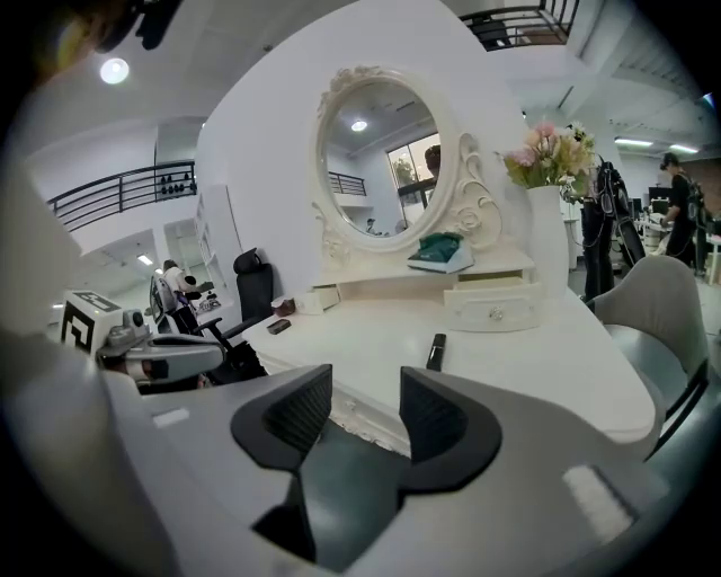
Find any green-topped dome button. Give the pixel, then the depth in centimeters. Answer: I can't spot any green-topped dome button.
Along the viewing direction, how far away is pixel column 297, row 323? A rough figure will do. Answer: 53 cm.
